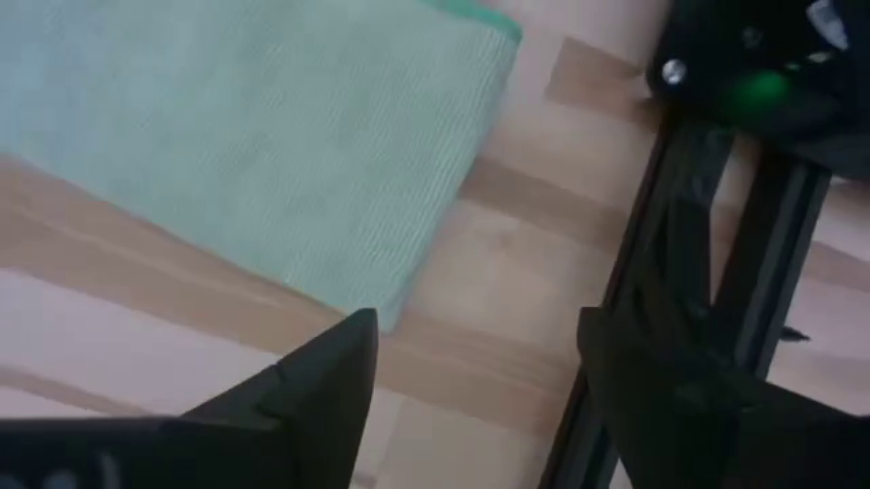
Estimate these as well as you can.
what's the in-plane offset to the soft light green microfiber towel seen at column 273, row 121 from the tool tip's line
79 millimetres to the left and 40 millimetres up, roughly.

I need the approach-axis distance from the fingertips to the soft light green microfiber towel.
Around 93 millimetres to go.

